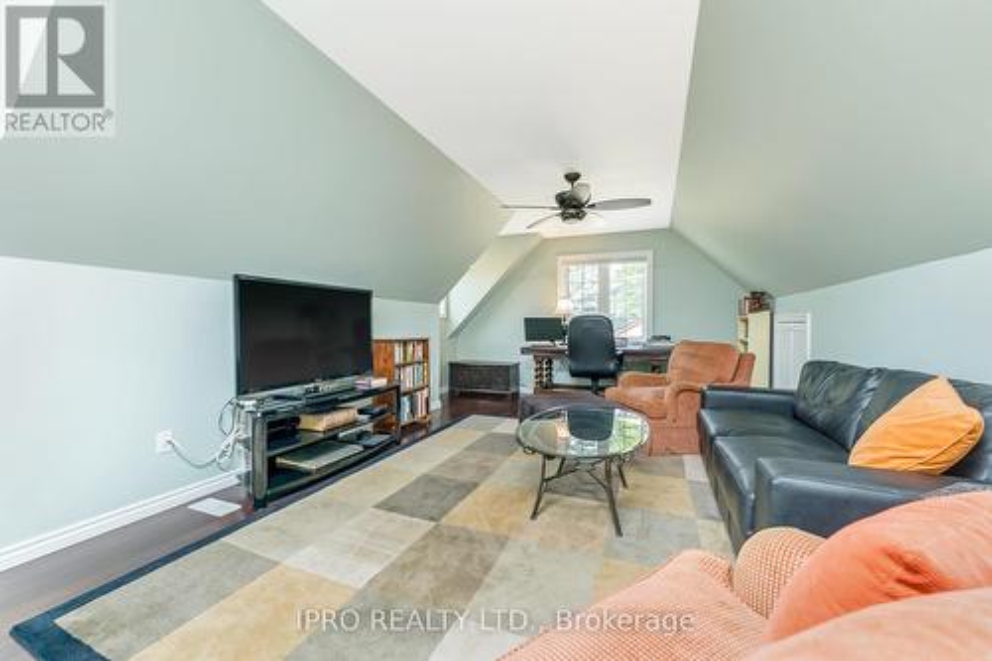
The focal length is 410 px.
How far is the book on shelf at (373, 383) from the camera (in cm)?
340.6
